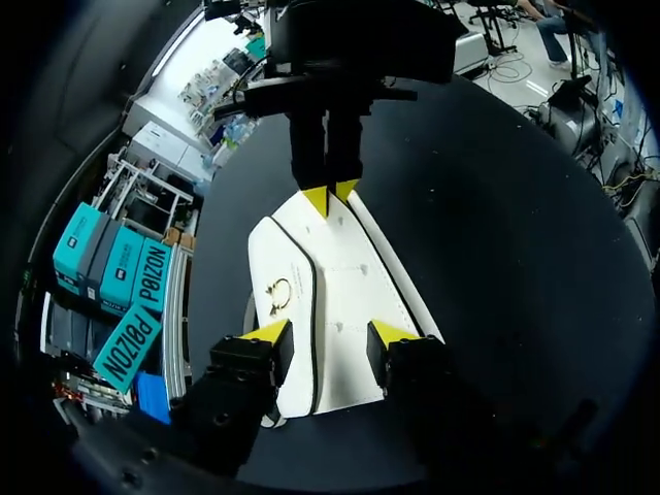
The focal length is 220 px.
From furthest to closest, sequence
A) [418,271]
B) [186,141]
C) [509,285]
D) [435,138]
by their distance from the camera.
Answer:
[186,141]
[435,138]
[418,271]
[509,285]

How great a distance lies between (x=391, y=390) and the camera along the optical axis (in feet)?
0.229

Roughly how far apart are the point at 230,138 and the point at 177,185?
1331 millimetres

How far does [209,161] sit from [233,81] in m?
1.817

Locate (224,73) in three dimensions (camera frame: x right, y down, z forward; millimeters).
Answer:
(-2181, -3567, 3072)

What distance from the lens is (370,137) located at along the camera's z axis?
0.865ft

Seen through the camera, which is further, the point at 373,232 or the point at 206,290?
the point at 206,290

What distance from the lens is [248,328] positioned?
27.5cm

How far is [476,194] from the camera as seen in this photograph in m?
0.157

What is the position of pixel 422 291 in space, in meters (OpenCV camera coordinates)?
(0.075, 0.037, 0.162)

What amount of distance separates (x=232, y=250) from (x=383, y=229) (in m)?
0.293

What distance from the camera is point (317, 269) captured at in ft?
0.614

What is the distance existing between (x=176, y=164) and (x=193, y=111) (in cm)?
153.0

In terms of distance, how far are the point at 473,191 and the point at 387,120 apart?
166 mm

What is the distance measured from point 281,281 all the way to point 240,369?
5.25 inches

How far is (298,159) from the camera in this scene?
147 mm

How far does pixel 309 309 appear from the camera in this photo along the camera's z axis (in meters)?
0.170

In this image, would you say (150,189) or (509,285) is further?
(150,189)

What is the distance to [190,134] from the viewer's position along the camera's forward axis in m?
3.603

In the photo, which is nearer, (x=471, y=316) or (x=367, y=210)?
(x=471, y=316)

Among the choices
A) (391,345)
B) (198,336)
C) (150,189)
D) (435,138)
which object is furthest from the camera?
(150,189)

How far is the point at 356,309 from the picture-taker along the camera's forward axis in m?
0.155

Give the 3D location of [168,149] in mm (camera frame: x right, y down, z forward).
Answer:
(-3169, -1905, 3121)
